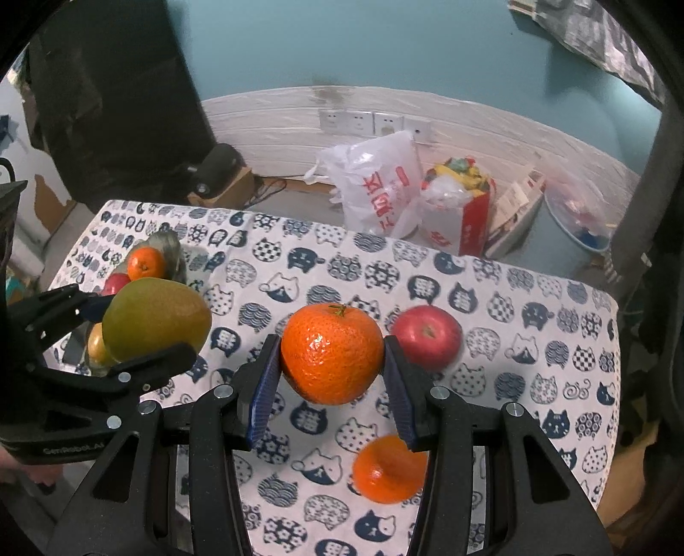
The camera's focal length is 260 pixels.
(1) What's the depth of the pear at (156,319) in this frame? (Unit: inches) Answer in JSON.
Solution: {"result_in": 4.7}
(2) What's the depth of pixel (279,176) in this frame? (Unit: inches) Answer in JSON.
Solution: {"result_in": 38.9}
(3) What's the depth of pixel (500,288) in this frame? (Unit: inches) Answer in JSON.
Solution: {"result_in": 10.6}
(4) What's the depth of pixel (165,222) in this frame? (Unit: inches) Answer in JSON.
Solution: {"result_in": 16.7}
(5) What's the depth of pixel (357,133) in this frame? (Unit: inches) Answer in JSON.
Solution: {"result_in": 28.3}
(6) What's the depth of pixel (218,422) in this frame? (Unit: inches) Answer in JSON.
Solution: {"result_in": 2.5}
